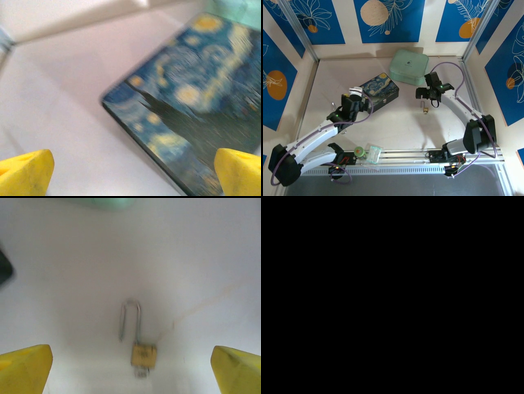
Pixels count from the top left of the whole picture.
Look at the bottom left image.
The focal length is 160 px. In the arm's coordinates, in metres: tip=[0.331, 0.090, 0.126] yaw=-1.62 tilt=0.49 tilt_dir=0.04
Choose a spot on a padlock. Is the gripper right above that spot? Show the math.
Padlock: at (143, 355)
Spot straight below the gripper: (135, 324)
Error right in the picture ≈ 0.011 m
Error up in the picture ≈ -0.036 m
Picture right, in the arm's axes = (cos(yaw), sin(yaw)) = (cos(-1.62), sin(-1.62)) = (-0.049, -0.999)
Picture up, in the arm's axes = (-sin(yaw), cos(yaw)) = (0.999, -0.049)
Move = error right × picture right + error up × picture up = 0.011 × (-0.049, -0.999) + (-0.036) × (0.999, -0.049) = (-0.037, -0.009) m
Target = tip + move = (0.331, 0.090) + (-0.037, -0.009) = (0.294, 0.081) m
Length of the move = √((-0.037)² + (-0.009)²) = 0.038 m
Lined up (within 0.02 m)? 0.038 ≥ 0.02, so no
